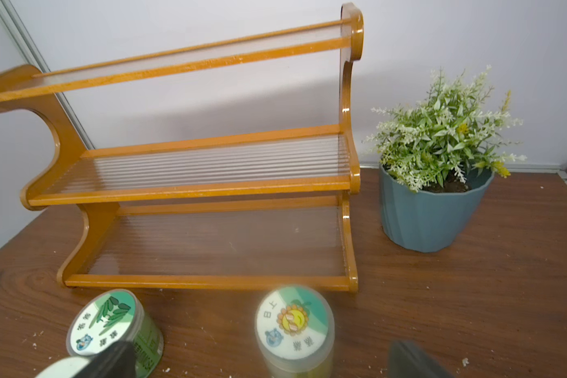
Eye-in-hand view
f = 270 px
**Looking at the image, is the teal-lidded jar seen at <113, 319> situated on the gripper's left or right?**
Left.

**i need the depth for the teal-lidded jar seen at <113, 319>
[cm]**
32.9 cm.

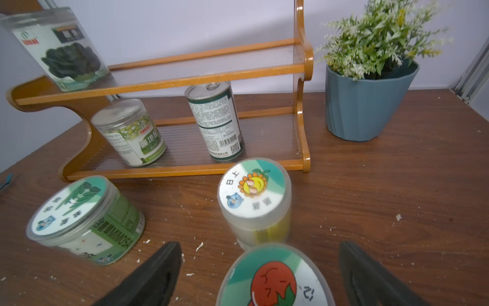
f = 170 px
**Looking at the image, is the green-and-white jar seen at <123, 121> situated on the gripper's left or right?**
Left.

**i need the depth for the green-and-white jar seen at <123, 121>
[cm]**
29.5 cm.

